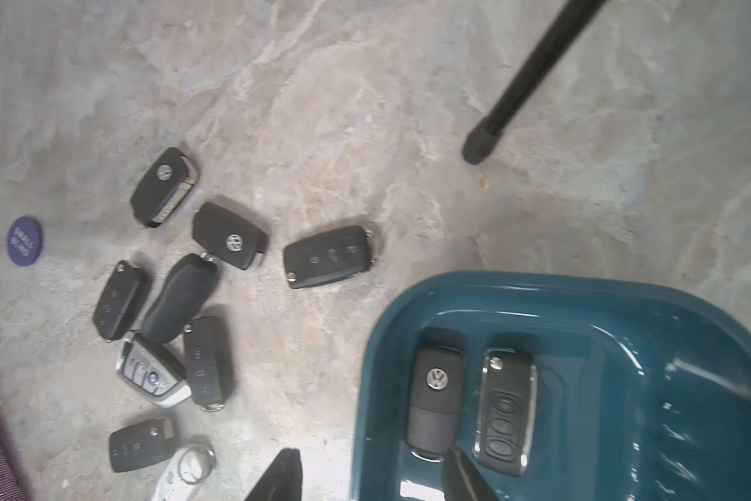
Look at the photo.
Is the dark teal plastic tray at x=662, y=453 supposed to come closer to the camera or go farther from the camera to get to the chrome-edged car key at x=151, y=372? farther
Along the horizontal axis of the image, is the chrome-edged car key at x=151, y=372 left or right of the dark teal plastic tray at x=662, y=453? left
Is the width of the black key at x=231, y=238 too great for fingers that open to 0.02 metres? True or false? True
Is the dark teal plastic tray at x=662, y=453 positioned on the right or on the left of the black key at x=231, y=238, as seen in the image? right
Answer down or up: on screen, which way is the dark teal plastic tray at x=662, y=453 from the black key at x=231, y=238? down
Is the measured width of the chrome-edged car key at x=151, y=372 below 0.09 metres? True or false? True
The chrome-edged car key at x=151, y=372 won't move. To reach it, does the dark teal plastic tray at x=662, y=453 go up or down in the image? up
